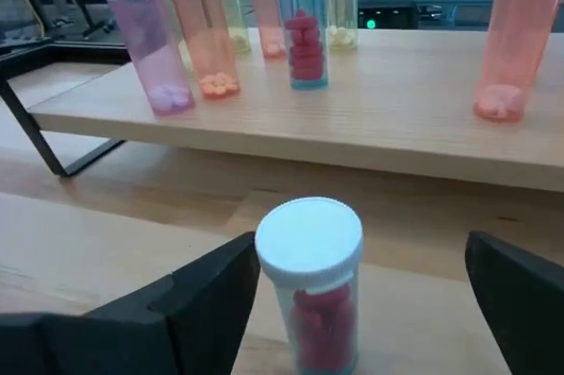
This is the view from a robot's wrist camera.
A point one quarter of the way from the cap at column 309, row 234 toward the pink medicine bottle at column 524, row 12 lies on which side of the cap at column 309, row 234, left or right? Answer: right
Between the cap at column 309, row 234 and the pink medicine bottle at column 524, row 12, which would min() with key set to pixel x return, the pink medicine bottle at column 524, row 12 or the cap at column 309, row 234? Answer: the cap
To bring the camera into contact with one of the cap at column 309, row 234 or the pink medicine bottle at column 524, row 12, which needs less travel? Answer: the cap
